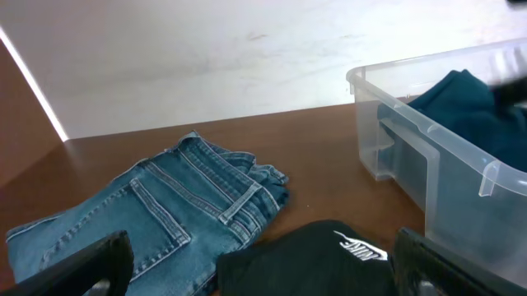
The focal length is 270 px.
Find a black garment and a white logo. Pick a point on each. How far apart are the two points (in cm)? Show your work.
Black garment: at (306, 264), depth ≈ 22.6 cm
White logo: at (357, 247), depth ≈ 22.7 cm
Difference across the image ≈ 4.6 cm
Depth difference = 22.7 − 22.6 = 0.1 cm
Distance = √(difference across the image² + depth difference²) = √(4.6² + 0.1²) = 4.6 cm
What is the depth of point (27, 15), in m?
0.546
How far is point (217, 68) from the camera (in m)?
0.584
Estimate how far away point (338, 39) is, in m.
0.543
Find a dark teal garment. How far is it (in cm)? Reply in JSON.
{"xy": [456, 104], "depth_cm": 34.2}
